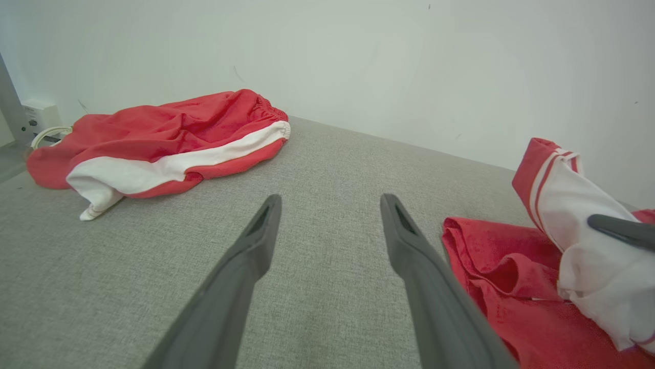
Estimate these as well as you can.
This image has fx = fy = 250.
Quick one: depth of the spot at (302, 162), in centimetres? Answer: 29.7 cm.
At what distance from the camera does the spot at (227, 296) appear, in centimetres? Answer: 6.4 cm.
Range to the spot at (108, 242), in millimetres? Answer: 177 mm.
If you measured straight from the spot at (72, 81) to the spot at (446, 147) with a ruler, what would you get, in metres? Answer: 0.968 m.
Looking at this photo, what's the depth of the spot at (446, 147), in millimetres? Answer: 619 mm.
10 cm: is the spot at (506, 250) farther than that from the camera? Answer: Yes.
